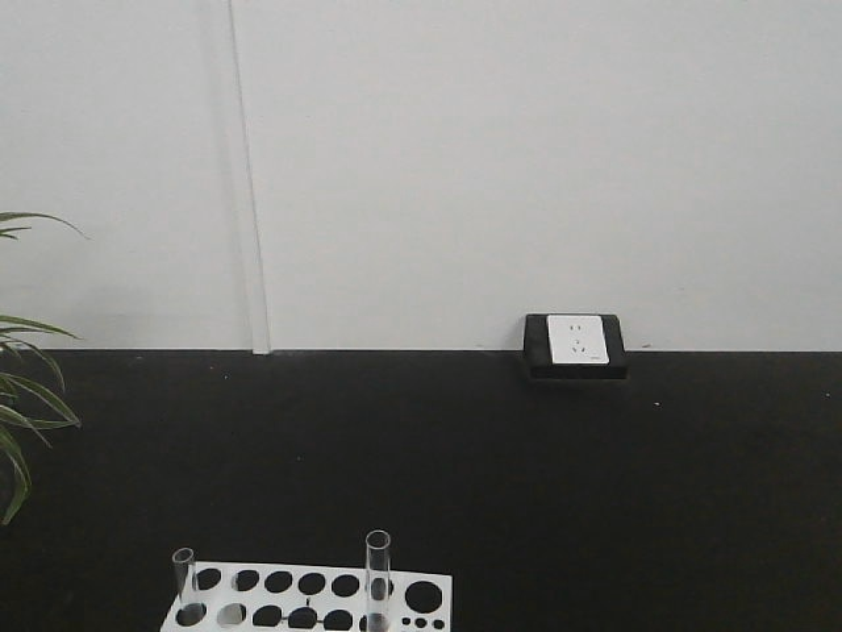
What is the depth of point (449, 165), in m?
0.95
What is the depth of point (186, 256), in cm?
101.8
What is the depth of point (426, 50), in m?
0.89
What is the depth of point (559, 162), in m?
0.94
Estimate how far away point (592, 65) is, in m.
0.90
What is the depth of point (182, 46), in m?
0.89
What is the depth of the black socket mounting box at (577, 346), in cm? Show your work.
Actual size: about 11.2 cm
Opposite edges: (577, 312), (577, 381)
Size in the image = 381 - 312 = 69 px
Focal length: about 650 px
Distance from the camera = focal length * actual size / size in the image = 650 * 11.2 / 69 = 105.5 cm
